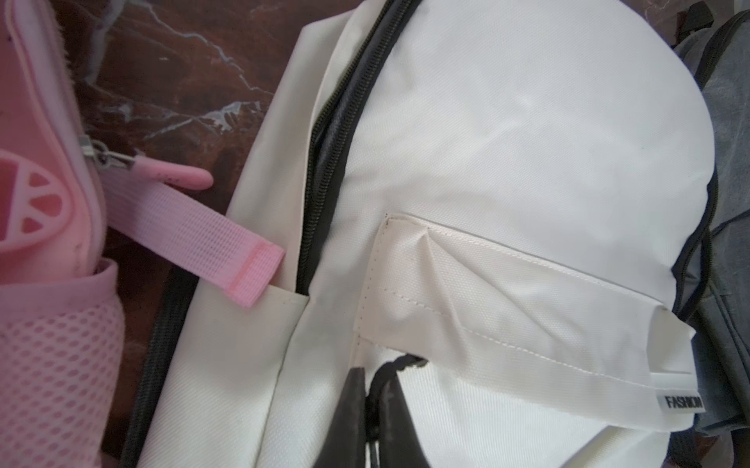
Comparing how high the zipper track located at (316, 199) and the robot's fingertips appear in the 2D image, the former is higher.
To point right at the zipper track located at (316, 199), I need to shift 2.7 cm to the left and 4.5 cm up.
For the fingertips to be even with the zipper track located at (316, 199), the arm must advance 5.5 cm.
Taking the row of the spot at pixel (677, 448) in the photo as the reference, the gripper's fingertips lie above it.
